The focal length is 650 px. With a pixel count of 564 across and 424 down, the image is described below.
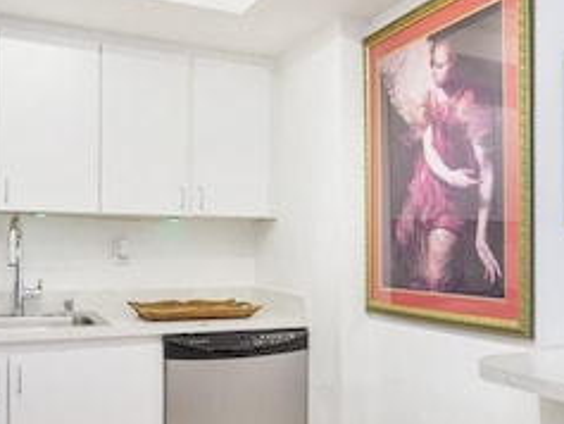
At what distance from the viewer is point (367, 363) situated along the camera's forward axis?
8.71ft

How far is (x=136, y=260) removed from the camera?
11.1 feet

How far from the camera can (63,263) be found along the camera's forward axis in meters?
3.23

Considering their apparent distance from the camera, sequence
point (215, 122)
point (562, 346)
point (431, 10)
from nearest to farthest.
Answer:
point (562, 346) → point (431, 10) → point (215, 122)

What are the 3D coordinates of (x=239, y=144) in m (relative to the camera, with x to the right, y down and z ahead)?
(-0.19, -0.32, 3.25)

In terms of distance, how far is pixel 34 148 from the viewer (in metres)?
2.90

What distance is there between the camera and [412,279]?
2.38 m

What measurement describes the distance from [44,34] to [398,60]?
1525 millimetres

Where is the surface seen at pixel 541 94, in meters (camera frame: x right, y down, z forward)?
(0.77, -0.34, 1.87)

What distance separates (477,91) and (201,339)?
1466mm

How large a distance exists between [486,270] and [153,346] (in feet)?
4.53

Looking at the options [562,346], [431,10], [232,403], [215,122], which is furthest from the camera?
[215,122]

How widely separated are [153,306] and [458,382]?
5.05ft

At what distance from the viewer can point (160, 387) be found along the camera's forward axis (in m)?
2.66

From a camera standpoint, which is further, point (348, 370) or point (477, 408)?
point (348, 370)

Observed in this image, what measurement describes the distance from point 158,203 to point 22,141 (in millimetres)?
608

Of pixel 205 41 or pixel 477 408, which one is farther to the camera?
pixel 205 41

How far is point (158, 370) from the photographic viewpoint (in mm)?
2665

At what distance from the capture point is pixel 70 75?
2982 millimetres

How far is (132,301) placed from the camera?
3.30m

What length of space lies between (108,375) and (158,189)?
902mm

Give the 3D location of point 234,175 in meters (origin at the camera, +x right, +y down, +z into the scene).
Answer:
(-0.21, -0.17, 3.23)

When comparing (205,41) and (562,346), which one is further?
(205,41)
